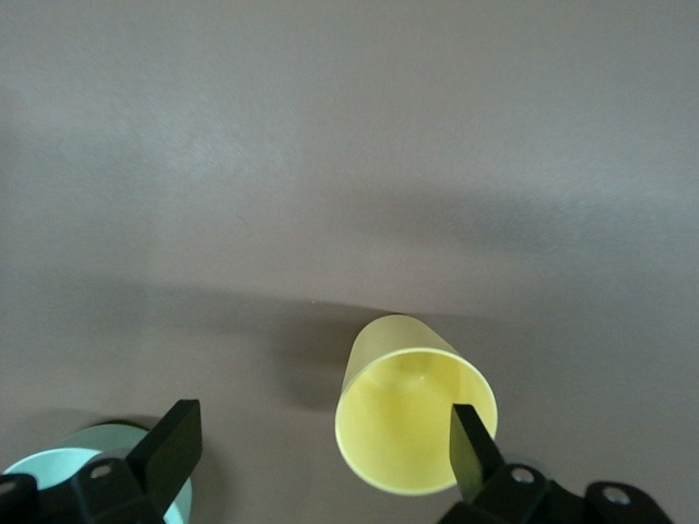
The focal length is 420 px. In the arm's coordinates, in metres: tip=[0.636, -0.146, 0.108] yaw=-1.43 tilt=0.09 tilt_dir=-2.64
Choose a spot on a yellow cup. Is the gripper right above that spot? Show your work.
Yellow cup: pixel (406, 377)
Going straight down, the gripper lands at: (331, 333)
Error right in the image ≈ 0.049 m
Error up in the image ≈ -0.031 m
Image right, in the arm's axes = (cos(yaw), sin(yaw)) = (cos(-1.43), sin(-1.43)) = (0.140, -0.990)
Image up, in the arm's axes = (-sin(yaw), cos(yaw)) = (0.990, 0.140)
Move = error right × image right + error up × image up = 0.049 × (0.140, -0.990) + (-0.031) × (0.990, 0.140) = (-0.024, -0.053) m
New position = tip + move = (0.636, -0.146) + (-0.024, -0.053) = (0.612, -0.199) m
Length of the move = √((-0.024)² + (-0.053)²) = 0.058 m
Lined up (within 0.02 m)? 0.058 ≥ 0.02, so no
